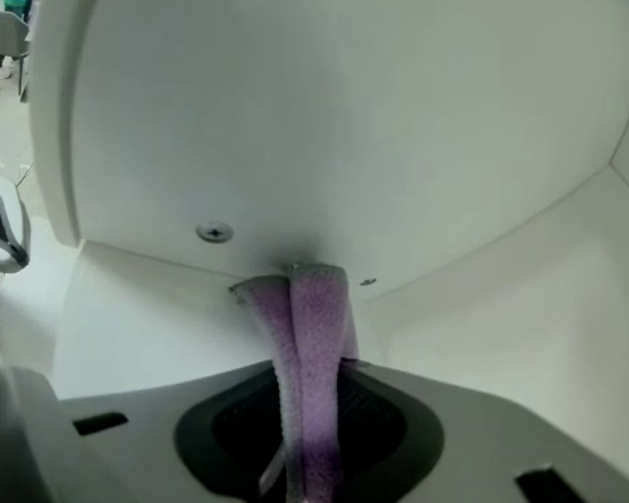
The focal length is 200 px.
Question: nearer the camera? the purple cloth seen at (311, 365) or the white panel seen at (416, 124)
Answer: the white panel

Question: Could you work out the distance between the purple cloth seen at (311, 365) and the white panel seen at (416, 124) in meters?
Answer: approximately 0.11m

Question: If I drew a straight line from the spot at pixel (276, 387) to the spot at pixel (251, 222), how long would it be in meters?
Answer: approximately 0.08m

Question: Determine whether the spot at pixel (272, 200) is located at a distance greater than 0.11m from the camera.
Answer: no

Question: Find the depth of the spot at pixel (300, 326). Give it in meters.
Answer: approximately 0.09m

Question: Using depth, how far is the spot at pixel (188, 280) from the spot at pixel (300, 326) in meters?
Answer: approximately 0.06m

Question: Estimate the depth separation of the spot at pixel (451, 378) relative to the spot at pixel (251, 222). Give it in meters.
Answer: approximately 0.06m

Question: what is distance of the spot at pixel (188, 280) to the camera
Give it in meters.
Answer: approximately 0.09m

